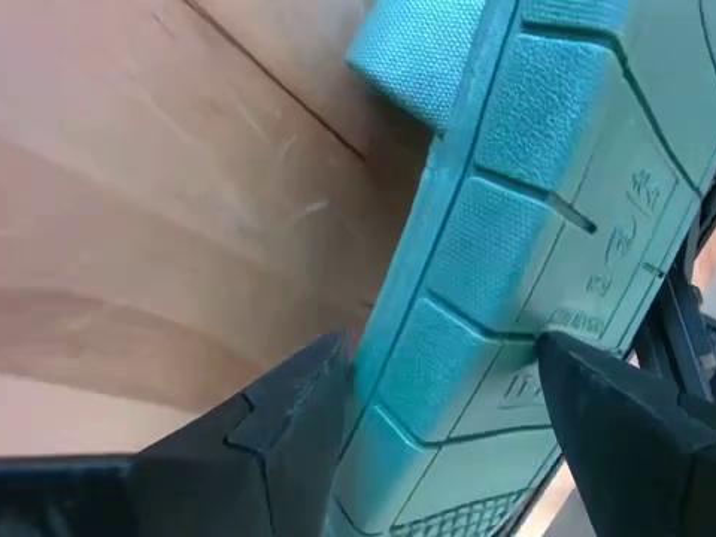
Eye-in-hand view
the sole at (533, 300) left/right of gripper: right
